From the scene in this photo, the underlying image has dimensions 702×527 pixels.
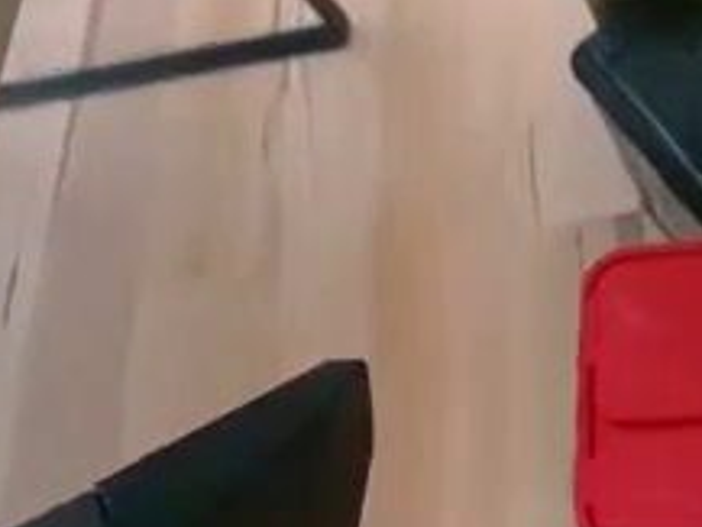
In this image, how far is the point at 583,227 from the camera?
0.312 m

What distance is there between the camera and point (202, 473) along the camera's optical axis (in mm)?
83

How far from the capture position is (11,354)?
396mm

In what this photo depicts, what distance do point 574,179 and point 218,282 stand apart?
12.5cm

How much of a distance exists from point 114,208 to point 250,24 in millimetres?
84

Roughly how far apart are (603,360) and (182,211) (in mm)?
212

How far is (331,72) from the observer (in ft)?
1.251

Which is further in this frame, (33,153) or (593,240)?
(33,153)

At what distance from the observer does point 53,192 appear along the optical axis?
0.418 meters

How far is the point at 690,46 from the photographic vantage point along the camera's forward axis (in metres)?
0.227

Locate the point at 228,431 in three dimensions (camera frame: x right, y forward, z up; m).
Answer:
(-0.009, 0.091, -0.014)

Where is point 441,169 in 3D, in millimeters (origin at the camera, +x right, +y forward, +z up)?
(30, 344, 31)

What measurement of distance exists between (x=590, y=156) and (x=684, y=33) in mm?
94

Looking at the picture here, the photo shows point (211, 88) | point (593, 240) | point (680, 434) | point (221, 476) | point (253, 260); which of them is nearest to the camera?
point (221, 476)

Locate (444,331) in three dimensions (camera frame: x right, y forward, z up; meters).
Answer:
(0.029, 0.321, -0.021)

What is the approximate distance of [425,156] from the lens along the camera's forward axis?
13.73 inches

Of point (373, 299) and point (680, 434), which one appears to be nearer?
point (680, 434)

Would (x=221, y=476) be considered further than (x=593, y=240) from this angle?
No

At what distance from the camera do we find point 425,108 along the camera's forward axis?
35.6 cm

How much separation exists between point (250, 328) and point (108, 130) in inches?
4.39

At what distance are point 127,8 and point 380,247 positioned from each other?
0.168 m

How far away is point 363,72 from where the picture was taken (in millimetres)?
375

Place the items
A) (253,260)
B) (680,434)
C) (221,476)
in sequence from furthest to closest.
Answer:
(253,260), (680,434), (221,476)
